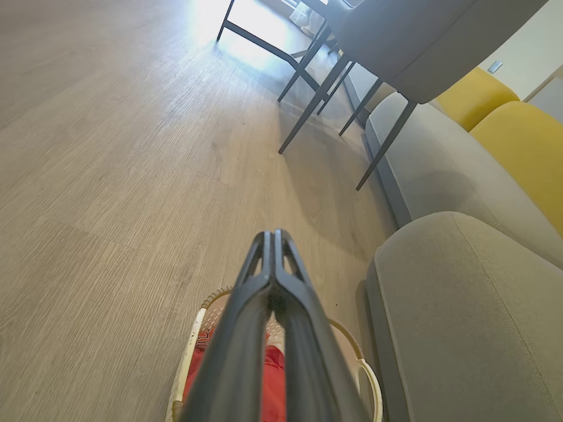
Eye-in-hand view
Is the spot at (x=111, y=248) or the spot at (x=332, y=184) the nearer one?
the spot at (x=111, y=248)

So which is further, the spot at (x=455, y=135) or the spot at (x=2, y=252)?
the spot at (x=455, y=135)

What distance is the spot at (x=113, y=248) from the camera at? No need to be exact.
558 mm

Pick the nearer of the spot at (x=203, y=271) and the spot at (x=153, y=155).
the spot at (x=203, y=271)

Distance from the spot at (x=203, y=271) to the spot at (x=455, y=135)? No need to be exact.
1270 mm

